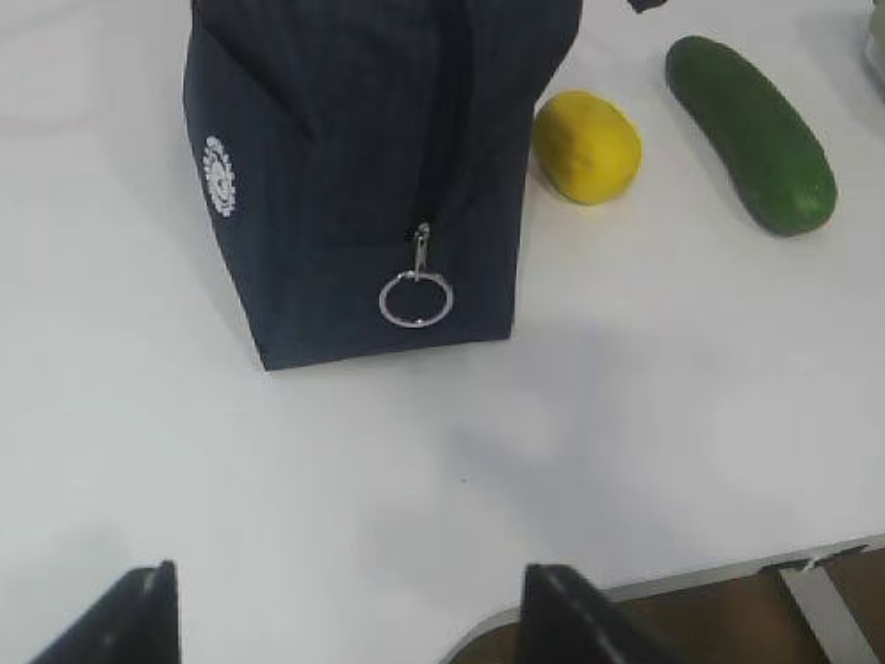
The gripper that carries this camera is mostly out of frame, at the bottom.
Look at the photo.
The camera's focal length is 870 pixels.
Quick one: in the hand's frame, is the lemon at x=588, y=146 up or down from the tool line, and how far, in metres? up by 0.036 m
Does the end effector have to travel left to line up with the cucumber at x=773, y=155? no
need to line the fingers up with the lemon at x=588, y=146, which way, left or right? right
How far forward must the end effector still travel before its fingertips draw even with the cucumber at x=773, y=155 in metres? about 0.358 m
